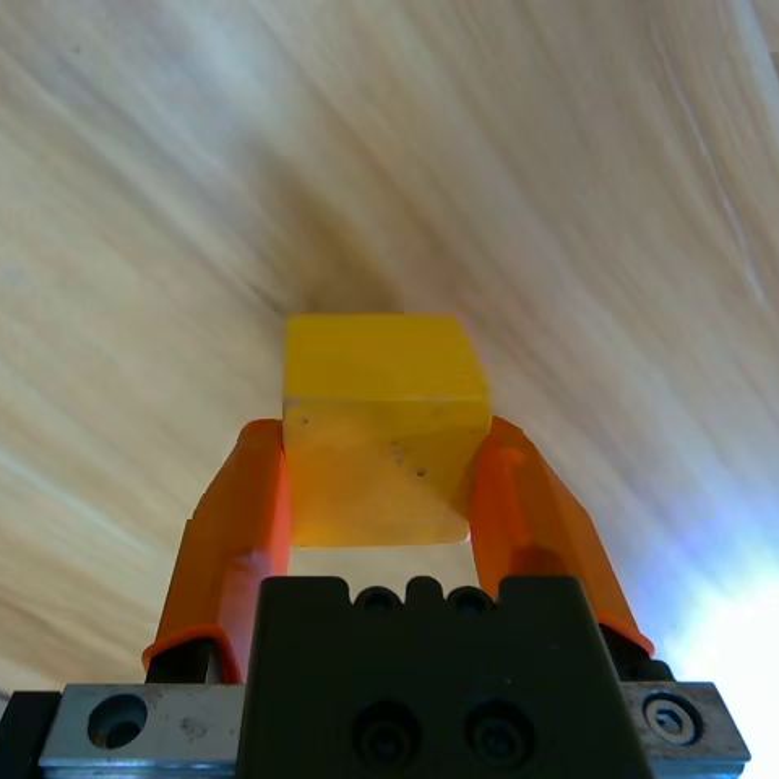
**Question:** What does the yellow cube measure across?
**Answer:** 4.0 cm

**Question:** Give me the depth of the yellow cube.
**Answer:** 12.3 cm

